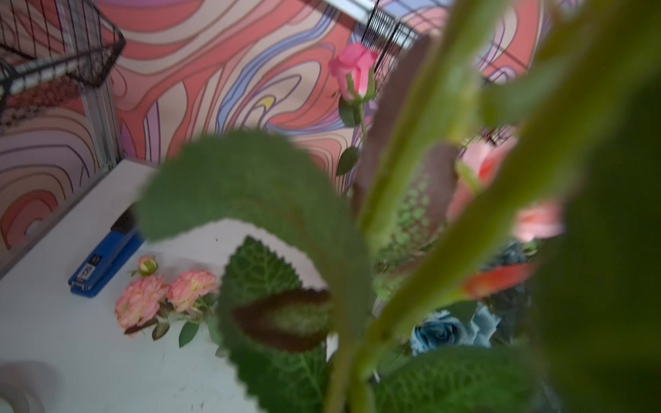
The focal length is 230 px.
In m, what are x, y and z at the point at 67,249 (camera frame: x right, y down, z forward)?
(-0.433, 0.071, 0.379)

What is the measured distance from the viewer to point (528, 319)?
6.6 centimetres

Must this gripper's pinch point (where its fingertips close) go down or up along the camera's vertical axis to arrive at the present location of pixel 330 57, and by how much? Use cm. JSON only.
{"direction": "up", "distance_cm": 32.4}

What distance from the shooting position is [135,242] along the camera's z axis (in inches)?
16.47

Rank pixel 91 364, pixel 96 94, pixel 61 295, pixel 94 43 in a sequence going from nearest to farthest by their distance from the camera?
pixel 91 364 < pixel 61 295 < pixel 94 43 < pixel 96 94

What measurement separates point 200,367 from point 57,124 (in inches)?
18.40

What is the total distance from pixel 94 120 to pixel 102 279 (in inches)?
12.68

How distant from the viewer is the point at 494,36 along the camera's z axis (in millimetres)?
451

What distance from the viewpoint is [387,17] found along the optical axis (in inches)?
15.21

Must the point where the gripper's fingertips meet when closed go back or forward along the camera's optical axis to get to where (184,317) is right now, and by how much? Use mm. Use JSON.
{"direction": "forward", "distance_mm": 281}

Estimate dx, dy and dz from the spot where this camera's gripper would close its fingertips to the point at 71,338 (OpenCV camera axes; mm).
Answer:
(-357, 123, 220)

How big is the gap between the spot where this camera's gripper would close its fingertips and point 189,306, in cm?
35.3

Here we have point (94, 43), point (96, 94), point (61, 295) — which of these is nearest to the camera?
point (61, 295)

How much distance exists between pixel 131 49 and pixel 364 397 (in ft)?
2.036

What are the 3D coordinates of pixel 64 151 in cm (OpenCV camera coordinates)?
(-50.8, -9.1, 43.8)

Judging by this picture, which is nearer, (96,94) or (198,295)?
(198,295)

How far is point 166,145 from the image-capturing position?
555 millimetres

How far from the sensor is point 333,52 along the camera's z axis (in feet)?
1.500

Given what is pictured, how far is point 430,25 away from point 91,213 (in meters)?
0.717

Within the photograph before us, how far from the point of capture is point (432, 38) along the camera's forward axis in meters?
0.070

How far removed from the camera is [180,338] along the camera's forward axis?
361 millimetres

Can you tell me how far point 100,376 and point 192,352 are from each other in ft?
0.345

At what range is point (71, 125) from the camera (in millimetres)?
438

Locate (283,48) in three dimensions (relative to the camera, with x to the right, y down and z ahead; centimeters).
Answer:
(-9.3, -28.1, 44.7)

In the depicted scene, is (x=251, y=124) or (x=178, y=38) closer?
(x=178, y=38)

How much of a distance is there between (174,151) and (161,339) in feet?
1.308

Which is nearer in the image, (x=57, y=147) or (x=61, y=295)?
(x=61, y=295)
